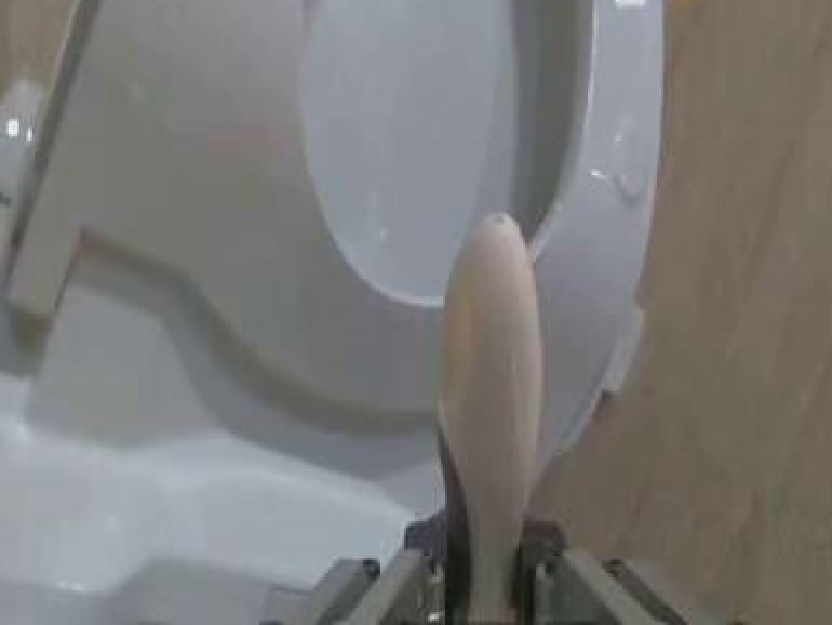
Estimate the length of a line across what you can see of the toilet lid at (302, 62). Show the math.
Physical size ≈ 37.4 cm
Opposite edges: (78, 10), (654, 146)
Size in pixels = √((654 - 78)² + (146 - 10)²) = 592 px
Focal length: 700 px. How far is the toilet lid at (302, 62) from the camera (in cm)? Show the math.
Depth = focal length · physical size / size in pixels = 700 · 37.4 / 592 = 44.2 cm
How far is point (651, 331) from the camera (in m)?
0.891
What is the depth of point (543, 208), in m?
0.499
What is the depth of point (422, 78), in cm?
50.6
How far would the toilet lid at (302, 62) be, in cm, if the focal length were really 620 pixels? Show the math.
Depth = focal length · physical size / size in pixels = 620 · 37.4 / 592 = 39.2 cm
